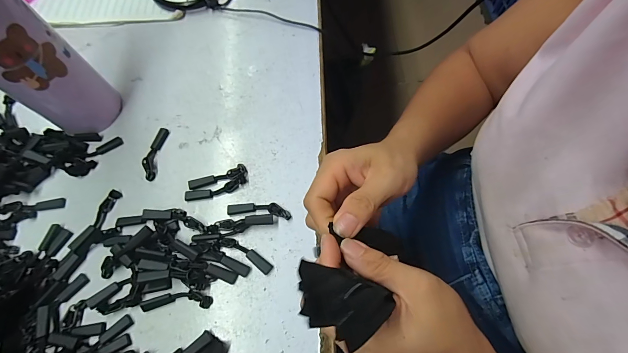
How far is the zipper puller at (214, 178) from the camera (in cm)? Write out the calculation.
Edges: (188, 186), (246, 168)
Actual size ≈ 5.7 cm
Apparent size = √((246 - 188)² + (186 - 168)²) = 61 px
Focal length ≈ 300 px
Depth = focal length × actual size / apparent size = 300 × 5.7 / 61 = 28.0 cm
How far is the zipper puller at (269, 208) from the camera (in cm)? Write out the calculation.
Edges: (227, 208), (290, 213)
Actual size ≈ 5.7 cm
Apparent size = √((290 - 227)² + (213 - 208)²) = 63 px
Depth = focal length × actual size / apparent size = 300 × 5.7 / 63 = 27.1 cm
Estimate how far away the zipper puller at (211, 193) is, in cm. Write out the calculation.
Edges: (184, 199), (247, 180)
Actual size ≈ 6.0 cm
Apparent size = √((247 - 184)² + (199 - 180)²) = 66 px
Depth = focal length × actual size / apparent size = 300 × 6.0 / 66 = 27.3 cm
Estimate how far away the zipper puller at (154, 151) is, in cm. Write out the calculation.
Edges: (163, 127), (146, 180)
Actual size ≈ 5.3 cm
Apparent size = √((163 - 146)² + (180 - 127)²) = 56 px
Depth = focal length × actual size / apparent size = 300 × 5.3 / 56 = 28.4 cm
